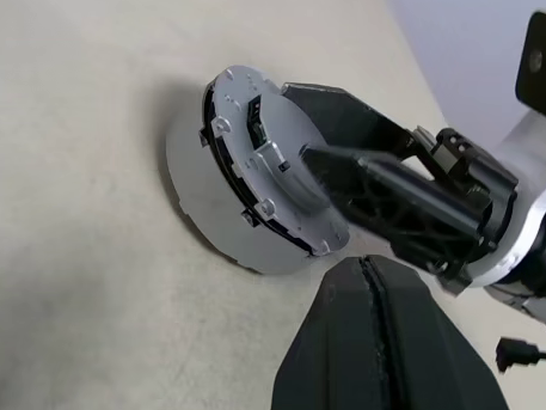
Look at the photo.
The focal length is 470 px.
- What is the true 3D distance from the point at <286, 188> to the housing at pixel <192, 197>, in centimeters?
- I get 3.8 cm.
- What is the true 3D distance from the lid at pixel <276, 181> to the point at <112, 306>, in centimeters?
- I get 7.8 cm.
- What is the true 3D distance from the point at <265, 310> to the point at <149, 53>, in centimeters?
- I get 13.5 cm.
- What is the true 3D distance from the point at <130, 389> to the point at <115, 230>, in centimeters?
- I get 5.7 cm.
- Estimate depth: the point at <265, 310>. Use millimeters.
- Maybe 214 mm.
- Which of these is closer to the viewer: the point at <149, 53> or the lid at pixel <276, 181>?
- That would be the lid at pixel <276, 181>.
